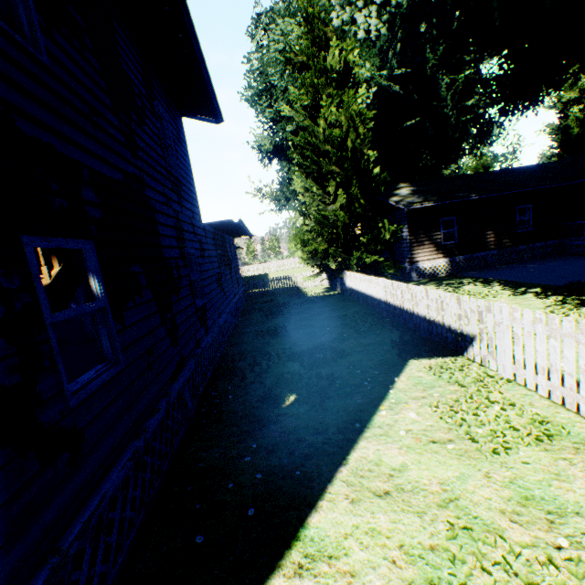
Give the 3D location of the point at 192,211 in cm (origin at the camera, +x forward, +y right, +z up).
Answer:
(898, -307, 248)

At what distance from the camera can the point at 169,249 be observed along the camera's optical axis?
6.25 metres

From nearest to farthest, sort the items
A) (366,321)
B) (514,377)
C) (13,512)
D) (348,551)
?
(13,512) → (348,551) → (514,377) → (366,321)

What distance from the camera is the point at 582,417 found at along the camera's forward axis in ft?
14.2

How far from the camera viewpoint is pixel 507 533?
2.91m

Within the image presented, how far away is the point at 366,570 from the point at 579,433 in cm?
355

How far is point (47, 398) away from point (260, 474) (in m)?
2.87

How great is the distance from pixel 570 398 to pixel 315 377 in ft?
14.6

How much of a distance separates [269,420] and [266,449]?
832 mm

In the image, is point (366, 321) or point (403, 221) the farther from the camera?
point (403, 221)

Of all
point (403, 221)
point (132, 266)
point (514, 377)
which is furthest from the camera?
point (403, 221)

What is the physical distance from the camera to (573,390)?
170 inches

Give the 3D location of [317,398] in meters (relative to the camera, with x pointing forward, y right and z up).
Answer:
(6.08, 0.52, -2.20)

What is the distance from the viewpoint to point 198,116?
10281 millimetres

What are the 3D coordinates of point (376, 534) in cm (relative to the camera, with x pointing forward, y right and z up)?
(311, 89, -257)

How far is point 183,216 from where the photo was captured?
7.83 m

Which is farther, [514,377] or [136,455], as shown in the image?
[514,377]

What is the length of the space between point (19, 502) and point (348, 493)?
3.25m

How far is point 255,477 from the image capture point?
4172 millimetres

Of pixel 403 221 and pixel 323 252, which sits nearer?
pixel 323 252

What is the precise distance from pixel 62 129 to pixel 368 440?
5758 mm

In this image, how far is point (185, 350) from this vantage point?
6156 millimetres

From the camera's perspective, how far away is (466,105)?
3509cm
